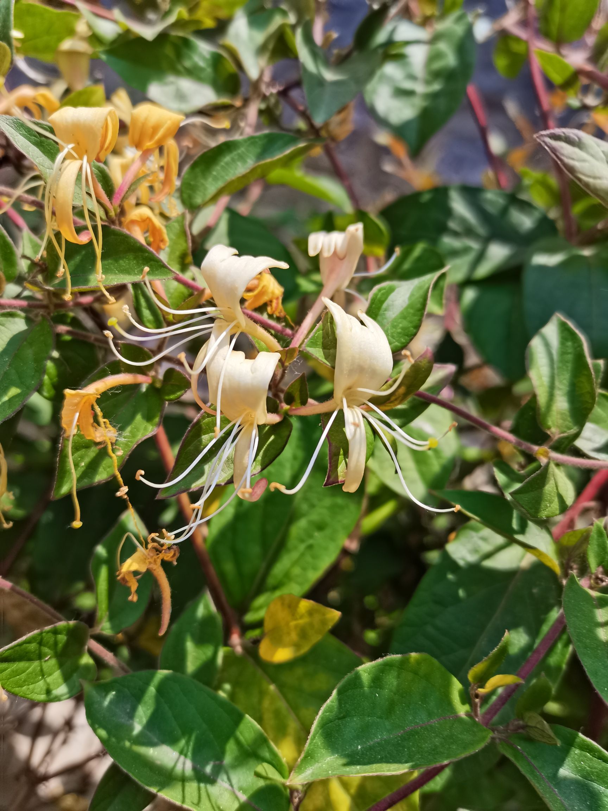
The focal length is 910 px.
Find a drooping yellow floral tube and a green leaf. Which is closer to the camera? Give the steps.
Drooping yellow floral tube: at (71, 162), depth ≈ 16.7 cm
Green leaf: at (283, 530), depth ≈ 23.4 cm
Depths: 16.7 < 23.4
Answer: drooping yellow floral tube
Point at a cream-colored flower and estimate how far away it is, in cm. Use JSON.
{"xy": [356, 394], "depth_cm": 16.9}
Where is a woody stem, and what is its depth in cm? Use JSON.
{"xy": [199, 545], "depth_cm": 22.3}
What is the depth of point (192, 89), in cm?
25.0
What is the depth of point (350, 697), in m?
0.18
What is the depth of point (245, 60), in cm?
25.2
